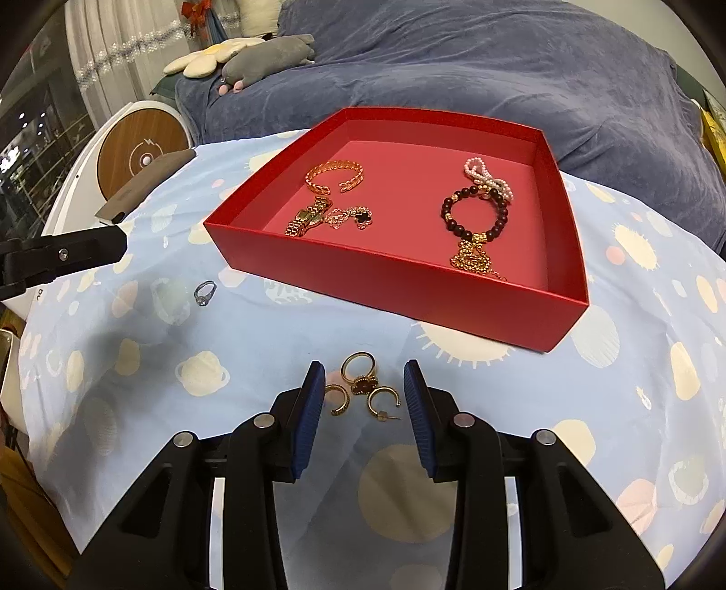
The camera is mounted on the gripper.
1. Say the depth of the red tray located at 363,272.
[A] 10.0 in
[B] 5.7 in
B
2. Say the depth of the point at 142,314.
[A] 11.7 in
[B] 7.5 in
B
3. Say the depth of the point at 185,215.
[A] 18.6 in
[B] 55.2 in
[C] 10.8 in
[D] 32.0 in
C
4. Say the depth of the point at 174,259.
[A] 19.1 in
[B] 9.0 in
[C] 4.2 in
B
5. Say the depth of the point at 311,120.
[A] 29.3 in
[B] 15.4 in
A
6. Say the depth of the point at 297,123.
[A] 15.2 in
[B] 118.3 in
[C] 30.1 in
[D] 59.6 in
C
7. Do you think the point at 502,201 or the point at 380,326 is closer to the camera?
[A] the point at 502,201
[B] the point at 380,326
B
